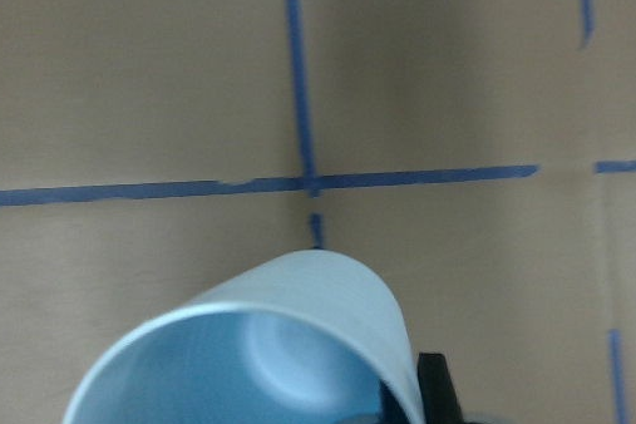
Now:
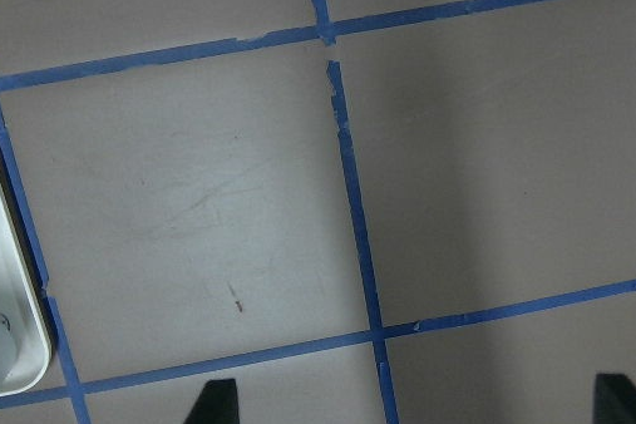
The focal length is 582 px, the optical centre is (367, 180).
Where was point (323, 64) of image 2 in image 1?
[304, 214]
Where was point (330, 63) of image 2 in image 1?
[312, 214]
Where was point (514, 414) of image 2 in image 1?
out of view
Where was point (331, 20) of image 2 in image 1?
[317, 174]
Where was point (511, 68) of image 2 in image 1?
[479, 236]
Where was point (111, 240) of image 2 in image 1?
[40, 387]
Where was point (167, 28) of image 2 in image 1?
[151, 163]
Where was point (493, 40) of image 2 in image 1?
[465, 209]
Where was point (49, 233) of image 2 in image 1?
out of view
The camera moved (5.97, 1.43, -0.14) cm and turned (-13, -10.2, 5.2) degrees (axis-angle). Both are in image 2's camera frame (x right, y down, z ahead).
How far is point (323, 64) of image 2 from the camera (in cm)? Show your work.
In image 1: (304, 214)
Lens distortion: small
Corrected for the turn = (304, 214) rotated by (13, 10.2, -5.2) degrees = (405, 82)
Shift in x = 405 - 323 = 82 px
Pixels from centre = 405 - 367 = 38 px
Depth = (focal length × move right - pixels from centre × move ahead) / shift = (582 × 5.97 - 38 × (-0.14)) / 82 = (3474.54 - (-5.32)) / 82 = 3479.86 / 82 = 42.4 cm
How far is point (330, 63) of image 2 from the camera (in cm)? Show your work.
In image 1: (312, 214)
Lens distortion: small
Corrected for the turn = (312, 214) rotated by (13, 10.2, -5.2) degrees = (413, 81)
Shift in x = 413 - 330 = 83 px
Pixels from centre = 413 - 367 = 46 px
Depth = (focal length × move right - pixels from centre × move ahead) / shift = (582 × 5.97 - 46 × (-0.14)) / 83 = (3474.54 - (-6.44)) / 83 = 3480.98 / 83 = 41.9 cm
